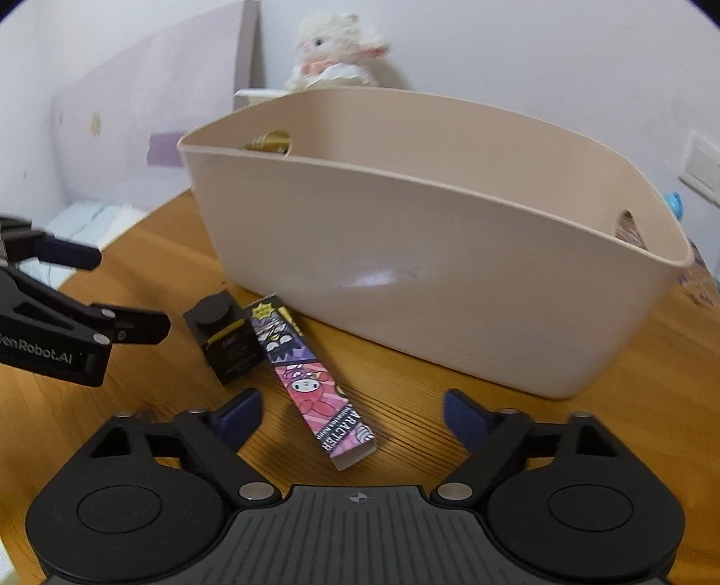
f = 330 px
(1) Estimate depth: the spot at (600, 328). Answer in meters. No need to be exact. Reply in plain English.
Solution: Along the camera's viewing axis, the spot at (600, 328) is 0.12 m out.
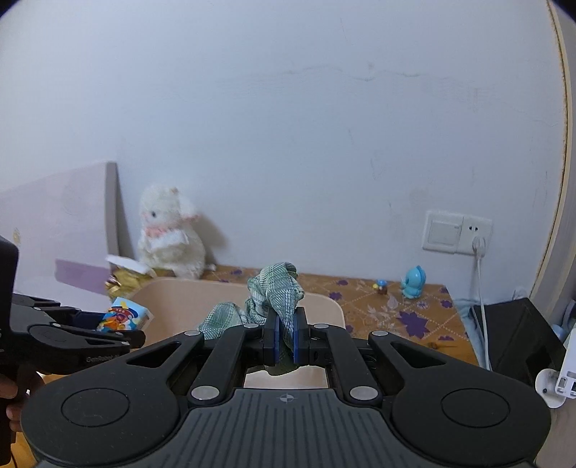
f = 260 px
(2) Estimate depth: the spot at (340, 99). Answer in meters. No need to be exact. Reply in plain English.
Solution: Along the camera's viewing axis, the spot at (340, 99) is 0.47 m out.
